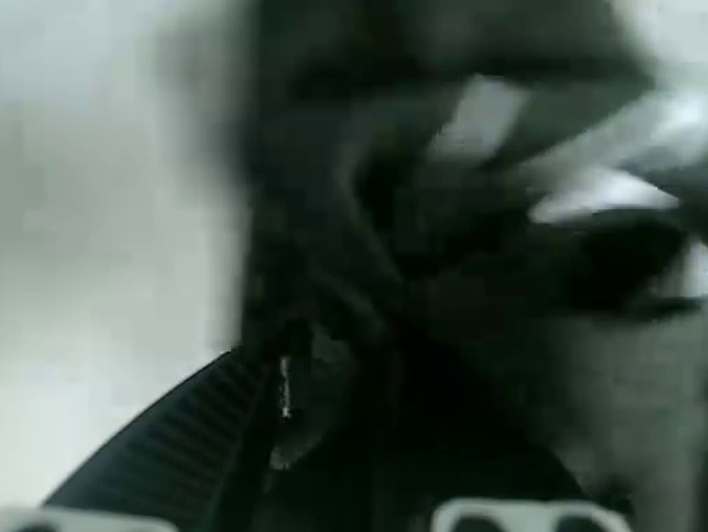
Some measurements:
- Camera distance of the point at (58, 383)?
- 5.8 inches.
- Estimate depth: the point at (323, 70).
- 5.0 inches.
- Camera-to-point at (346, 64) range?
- 5.0 inches.
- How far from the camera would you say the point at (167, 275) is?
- 5.6 inches.
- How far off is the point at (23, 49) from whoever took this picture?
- 4.9 inches.
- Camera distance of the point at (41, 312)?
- 5.6 inches.
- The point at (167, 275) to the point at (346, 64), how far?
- 2.4 inches.
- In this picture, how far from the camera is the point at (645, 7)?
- 5.2 inches.
